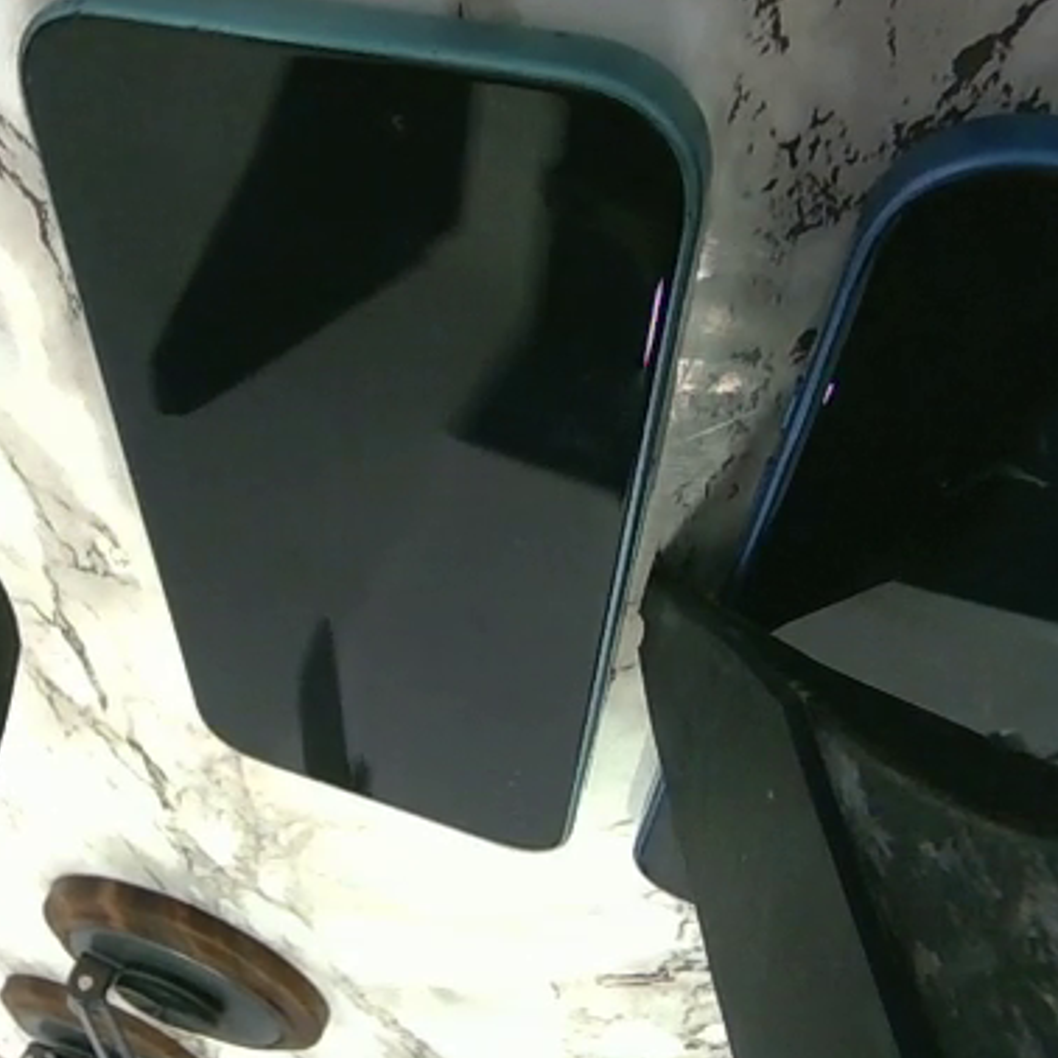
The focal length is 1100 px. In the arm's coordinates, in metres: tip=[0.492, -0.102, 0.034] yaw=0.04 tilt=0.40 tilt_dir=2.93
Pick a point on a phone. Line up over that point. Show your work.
Phone: pixel (379, 247)
Spot straight below the gripper: (352, 560)
Gap right in the image ~ 0.005 m
Gap up in the image ~ 0.054 m
Image right, in the arm's axes = (cos(yaw), sin(yaw)) = (cos(0.04), sin(0.04)) = (0.999, 0.040)
Image up, in the arm's axes = (-sin(yaw), cos(yaw)) = (-0.040, 0.999)
Move = gap right * image right + gap up * image up = 0.005 * (0.999, 0.040) + 0.054 * (-0.040, 0.999) = (0.003, 0.054) m
New position = tip + move = (0.492, -0.102) + (0.003, 0.054) = (0.495, -0.048) m
Distance to move = sqrt(0.003**2 + 0.054**2) = 0.054 m
Lined up before moving (within 0.02 m)? 0.054 >= 0.02, so no
